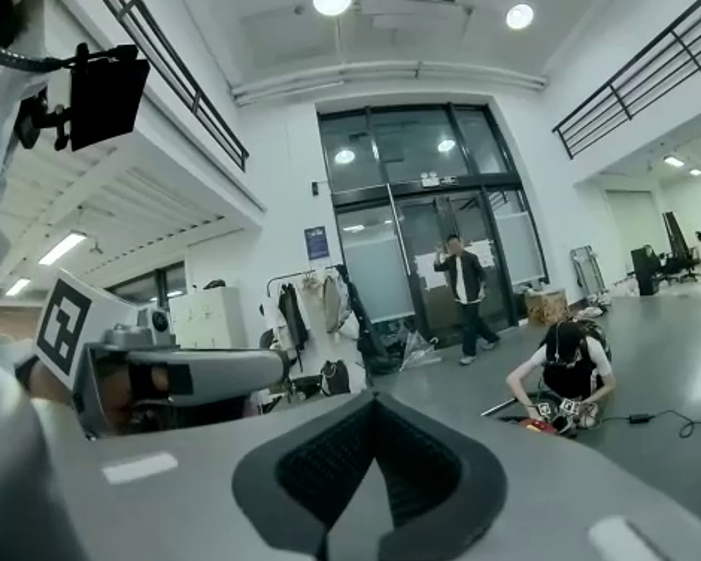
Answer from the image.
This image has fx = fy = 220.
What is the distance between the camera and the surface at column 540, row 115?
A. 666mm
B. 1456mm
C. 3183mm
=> C.
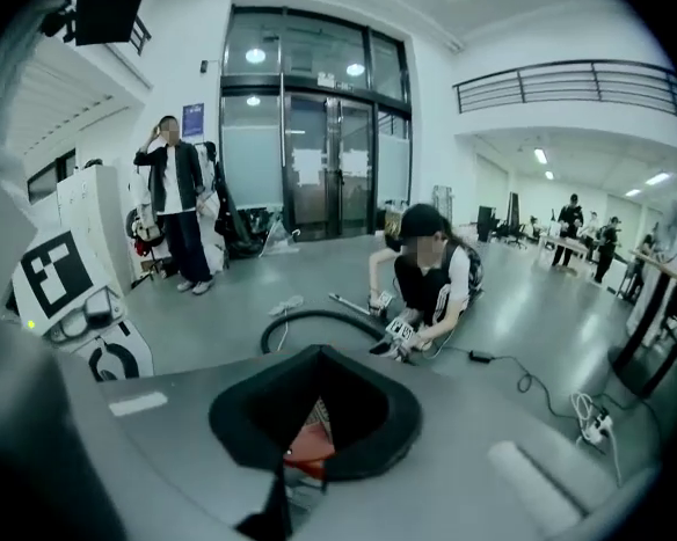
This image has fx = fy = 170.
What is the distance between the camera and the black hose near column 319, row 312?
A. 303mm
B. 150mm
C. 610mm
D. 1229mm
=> D.
